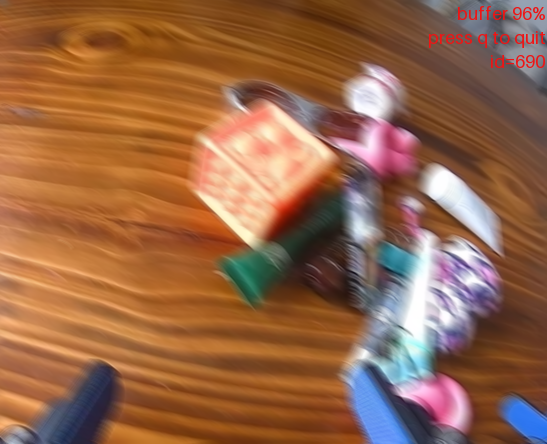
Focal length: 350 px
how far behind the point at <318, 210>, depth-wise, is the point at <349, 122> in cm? 5.5 centimeters
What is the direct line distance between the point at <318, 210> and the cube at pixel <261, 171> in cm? 5.5 centimeters
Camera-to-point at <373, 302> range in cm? 20.5 centimeters
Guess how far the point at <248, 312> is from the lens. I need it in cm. 18.8 centimeters
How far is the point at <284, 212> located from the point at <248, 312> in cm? 5.9 centimeters
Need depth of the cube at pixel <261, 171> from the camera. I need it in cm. 17.0 centimeters
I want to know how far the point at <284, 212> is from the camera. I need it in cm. 18.1 centimeters
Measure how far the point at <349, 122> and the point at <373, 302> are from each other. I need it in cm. 14.1 centimeters
